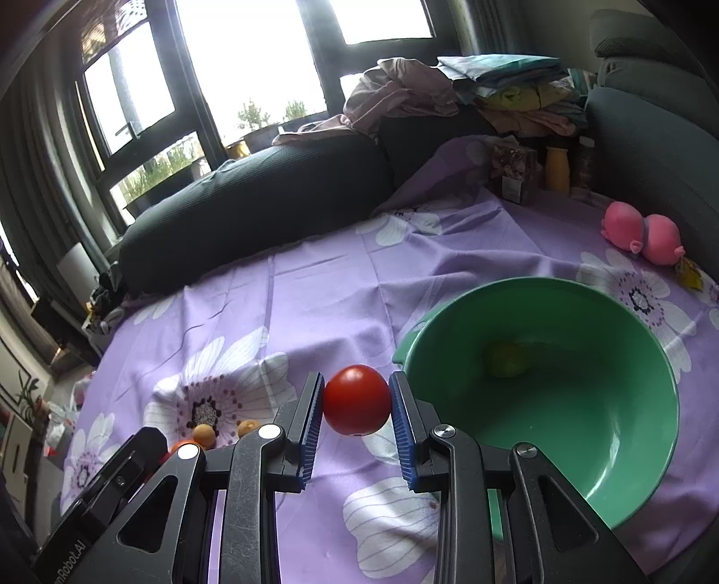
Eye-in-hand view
[INFO] greater camera distance (the surface at 508,238, the surface at 357,373): The surface at 508,238
[INFO] sensor-to-surface at 178,385 distance: 0.278 metres
[INFO] viewer distance to the surface at 330,298: 0.375 metres
